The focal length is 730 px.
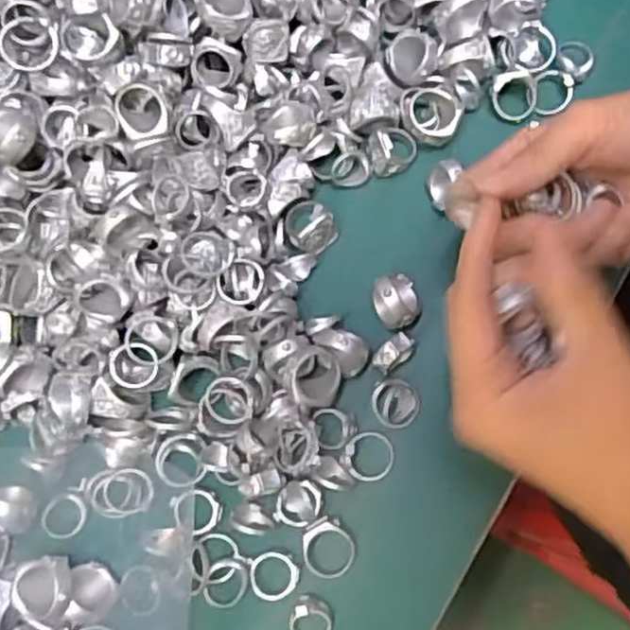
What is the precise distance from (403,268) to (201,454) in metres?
0.137

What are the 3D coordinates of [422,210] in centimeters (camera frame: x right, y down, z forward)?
(5.9, -5.6, 38.2)

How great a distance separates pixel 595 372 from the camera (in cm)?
23.0

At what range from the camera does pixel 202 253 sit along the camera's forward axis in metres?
0.367

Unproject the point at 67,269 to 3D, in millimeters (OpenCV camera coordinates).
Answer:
(-118, -23, 371)

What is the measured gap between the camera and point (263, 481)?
1.147 feet

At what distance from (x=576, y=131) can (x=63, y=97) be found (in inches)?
9.58

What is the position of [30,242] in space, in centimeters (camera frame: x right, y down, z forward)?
(-13.4, -3.5, 36.8)

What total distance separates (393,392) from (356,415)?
0.023 meters

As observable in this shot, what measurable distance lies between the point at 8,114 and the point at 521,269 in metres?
0.245

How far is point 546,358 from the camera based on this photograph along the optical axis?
0.254 meters

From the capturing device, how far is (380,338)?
36.8 centimetres

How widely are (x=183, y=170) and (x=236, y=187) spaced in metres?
0.026

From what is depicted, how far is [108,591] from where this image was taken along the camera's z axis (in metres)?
0.362

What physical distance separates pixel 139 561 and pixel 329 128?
9.17 inches

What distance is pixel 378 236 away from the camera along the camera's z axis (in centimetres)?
38.0

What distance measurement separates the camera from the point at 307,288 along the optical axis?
375mm

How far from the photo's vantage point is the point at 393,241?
378 millimetres
